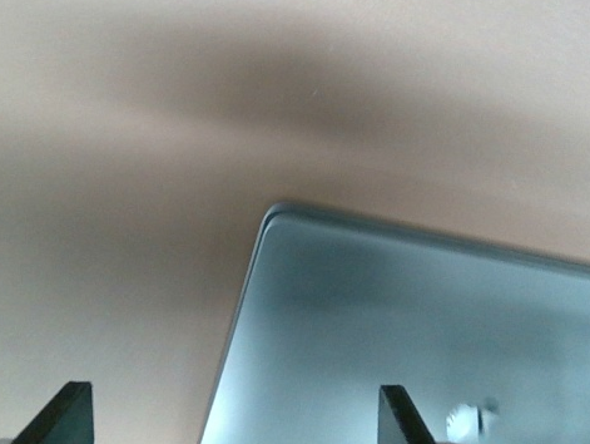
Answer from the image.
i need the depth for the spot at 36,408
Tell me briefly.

The camera is 10.7 inches from the spot at 36,408.

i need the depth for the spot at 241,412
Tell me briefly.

The camera is 11.2 inches from the spot at 241,412.

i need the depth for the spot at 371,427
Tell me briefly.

The camera is 11.9 inches from the spot at 371,427.

